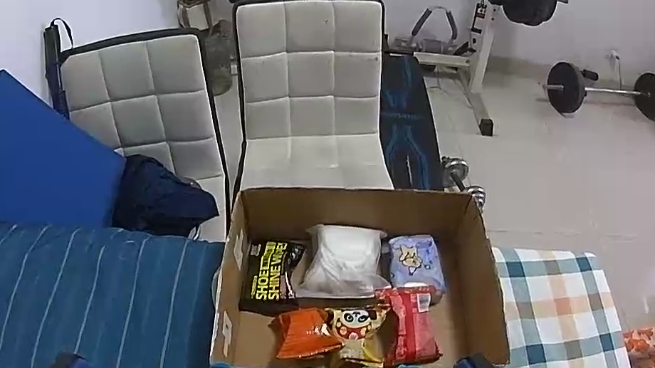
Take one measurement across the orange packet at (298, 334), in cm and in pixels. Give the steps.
Actual size ~ 6.8 cm
Edges: (278, 336), (334, 331)
Size in the image = sqrt((334 - 278)**2 + (336 - 331)**2) = 56 px
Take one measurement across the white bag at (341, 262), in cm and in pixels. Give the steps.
Actual size ~ 9.8 cm
Edges: (341, 296), (343, 225)
Size in the image = sqrt((343 - 341)**2 + (296 - 225)**2) = 71 px
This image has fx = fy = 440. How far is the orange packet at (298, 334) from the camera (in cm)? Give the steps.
Distance = focal length * actual size / size in the image = 440 * 6.8 / 56 = 53.4 cm
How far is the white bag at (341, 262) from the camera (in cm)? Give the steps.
Distance = focal length * actual size / size in the image = 440 * 9.8 / 71 = 60.7 cm
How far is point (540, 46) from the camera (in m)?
1.969
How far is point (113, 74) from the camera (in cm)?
96.2
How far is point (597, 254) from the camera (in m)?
1.408
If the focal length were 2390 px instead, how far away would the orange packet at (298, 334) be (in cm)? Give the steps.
Distance = focal length * actual size / size in the image = 2390 * 6.8 / 56 = 290.2 cm
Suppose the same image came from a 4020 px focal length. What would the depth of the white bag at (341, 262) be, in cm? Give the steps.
Distance = focal length * actual size / size in the image = 4020 * 9.8 / 71 = 554.9 cm
